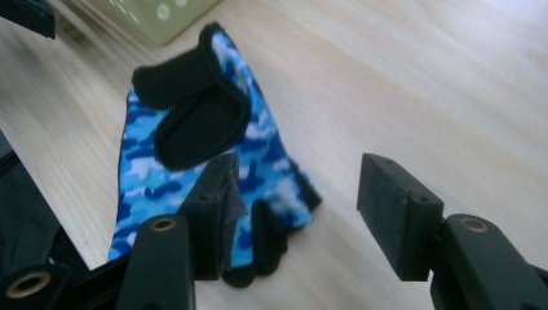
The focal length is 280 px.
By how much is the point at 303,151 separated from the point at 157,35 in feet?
0.417

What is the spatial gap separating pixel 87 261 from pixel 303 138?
0.434 feet

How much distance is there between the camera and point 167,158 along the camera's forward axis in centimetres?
13.9

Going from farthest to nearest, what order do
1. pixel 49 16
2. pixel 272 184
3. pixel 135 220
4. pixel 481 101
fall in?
pixel 49 16 > pixel 481 101 > pixel 272 184 > pixel 135 220

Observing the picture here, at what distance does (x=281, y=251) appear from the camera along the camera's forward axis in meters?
0.134

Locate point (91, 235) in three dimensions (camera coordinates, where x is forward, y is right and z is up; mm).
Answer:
(152, -99, -44)

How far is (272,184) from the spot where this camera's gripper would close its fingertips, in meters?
0.024

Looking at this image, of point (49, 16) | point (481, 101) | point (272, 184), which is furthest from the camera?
point (49, 16)

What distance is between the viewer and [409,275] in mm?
75

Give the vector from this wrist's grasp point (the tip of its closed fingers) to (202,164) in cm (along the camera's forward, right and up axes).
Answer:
(1.2, -4.0, 0.2)

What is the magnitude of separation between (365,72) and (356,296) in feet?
0.404

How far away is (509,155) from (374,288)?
0.317ft

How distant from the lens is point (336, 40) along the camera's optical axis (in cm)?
18.2

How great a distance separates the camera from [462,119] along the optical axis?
0.497ft

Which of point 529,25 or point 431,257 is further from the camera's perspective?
point 529,25

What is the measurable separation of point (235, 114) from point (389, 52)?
10.6 centimetres

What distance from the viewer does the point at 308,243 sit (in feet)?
0.449

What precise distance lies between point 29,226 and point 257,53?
24.7 centimetres

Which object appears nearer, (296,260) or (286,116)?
(296,260)

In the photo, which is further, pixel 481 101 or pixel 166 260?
pixel 481 101

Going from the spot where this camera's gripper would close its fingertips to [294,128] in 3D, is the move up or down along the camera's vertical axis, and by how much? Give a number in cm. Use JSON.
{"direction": "up", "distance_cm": 2.2}

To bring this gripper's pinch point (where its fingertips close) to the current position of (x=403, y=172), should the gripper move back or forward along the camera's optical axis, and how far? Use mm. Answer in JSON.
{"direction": "back", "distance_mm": 29}

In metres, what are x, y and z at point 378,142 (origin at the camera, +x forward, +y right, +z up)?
(0.152, 0.057, 0.007)

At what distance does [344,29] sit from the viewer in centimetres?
18.4

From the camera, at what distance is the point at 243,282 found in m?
0.132

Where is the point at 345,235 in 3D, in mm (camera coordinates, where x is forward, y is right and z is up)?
(136, 35, -39)

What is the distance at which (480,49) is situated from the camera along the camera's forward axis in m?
0.166
